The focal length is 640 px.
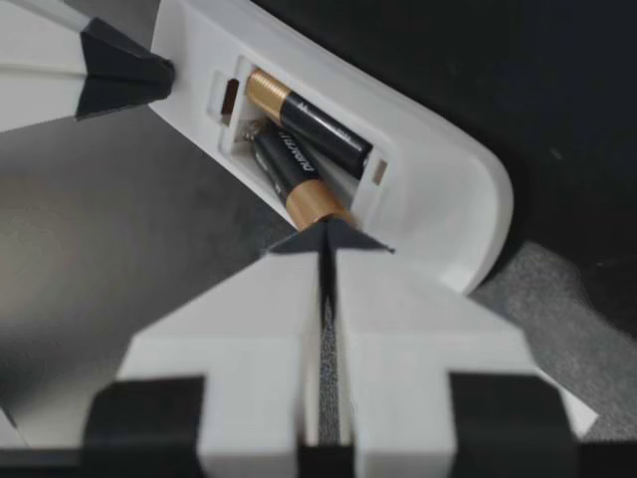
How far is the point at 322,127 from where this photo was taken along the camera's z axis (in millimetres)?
168

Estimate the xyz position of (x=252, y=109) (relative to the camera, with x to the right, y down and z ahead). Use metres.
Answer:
(-0.019, -0.042, 0.192)

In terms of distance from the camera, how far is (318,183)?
169 mm

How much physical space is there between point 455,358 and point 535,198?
101 millimetres

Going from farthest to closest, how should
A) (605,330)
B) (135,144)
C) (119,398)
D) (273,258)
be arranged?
(135,144) > (605,330) > (273,258) > (119,398)

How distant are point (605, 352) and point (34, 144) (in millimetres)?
314

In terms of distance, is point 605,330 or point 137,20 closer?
point 605,330

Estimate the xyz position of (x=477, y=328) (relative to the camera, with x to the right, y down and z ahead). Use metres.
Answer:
(0.018, 0.009, 0.070)

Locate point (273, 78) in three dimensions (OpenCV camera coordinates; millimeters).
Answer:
(-12, -48, 181)

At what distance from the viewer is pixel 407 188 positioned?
0.152 m

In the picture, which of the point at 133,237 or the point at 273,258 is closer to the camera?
the point at 273,258

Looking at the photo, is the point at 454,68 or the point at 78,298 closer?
the point at 454,68

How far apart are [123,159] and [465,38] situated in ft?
0.586

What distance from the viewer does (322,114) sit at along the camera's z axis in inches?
6.65

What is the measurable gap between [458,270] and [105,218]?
0.673ft

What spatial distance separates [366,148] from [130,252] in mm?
172

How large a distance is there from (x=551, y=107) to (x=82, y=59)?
0.418 ft

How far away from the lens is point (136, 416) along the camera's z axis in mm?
59

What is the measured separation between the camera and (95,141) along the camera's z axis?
0.999ft

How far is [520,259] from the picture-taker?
16.2 cm

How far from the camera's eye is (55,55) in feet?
0.573

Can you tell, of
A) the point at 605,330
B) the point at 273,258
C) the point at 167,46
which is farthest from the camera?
the point at 167,46

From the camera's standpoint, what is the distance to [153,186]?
274mm
